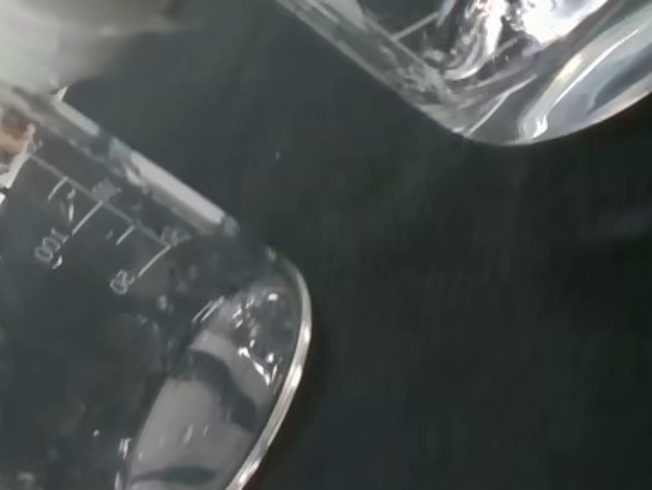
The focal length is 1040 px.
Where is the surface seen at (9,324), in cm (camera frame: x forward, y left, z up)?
(15.8, 4.8, -1.2)

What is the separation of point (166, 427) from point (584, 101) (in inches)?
3.27

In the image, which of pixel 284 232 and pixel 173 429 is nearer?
pixel 173 429

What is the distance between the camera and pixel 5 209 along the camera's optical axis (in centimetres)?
15.7

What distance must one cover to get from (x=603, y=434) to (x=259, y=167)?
0.478 ft

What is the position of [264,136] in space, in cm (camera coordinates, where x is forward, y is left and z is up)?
(26.1, 1.5, 2.7)

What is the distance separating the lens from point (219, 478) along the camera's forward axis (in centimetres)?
17.2

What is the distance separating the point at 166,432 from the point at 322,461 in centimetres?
2.7

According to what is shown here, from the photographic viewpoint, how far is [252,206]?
242 mm

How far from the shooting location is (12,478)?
0.543 ft

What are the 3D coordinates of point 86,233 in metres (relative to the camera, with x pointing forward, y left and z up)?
(0.165, 0.038, 0.002)

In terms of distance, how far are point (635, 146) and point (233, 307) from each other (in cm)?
7.1

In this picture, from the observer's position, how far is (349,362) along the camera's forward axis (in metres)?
0.170

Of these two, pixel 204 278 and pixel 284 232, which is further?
pixel 284 232

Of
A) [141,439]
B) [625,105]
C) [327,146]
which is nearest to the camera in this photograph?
[625,105]

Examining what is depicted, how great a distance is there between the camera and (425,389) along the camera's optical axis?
150mm

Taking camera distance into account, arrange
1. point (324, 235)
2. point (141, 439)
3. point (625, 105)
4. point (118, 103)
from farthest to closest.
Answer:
point (118, 103) → point (324, 235) → point (141, 439) → point (625, 105)

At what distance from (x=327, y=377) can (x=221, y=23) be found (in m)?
0.215

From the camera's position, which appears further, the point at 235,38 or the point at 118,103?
the point at 118,103

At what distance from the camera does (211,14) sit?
0.381 m

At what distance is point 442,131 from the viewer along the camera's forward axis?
0.619 ft

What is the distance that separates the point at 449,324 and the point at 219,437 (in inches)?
1.73

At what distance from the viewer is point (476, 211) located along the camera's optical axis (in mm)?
165
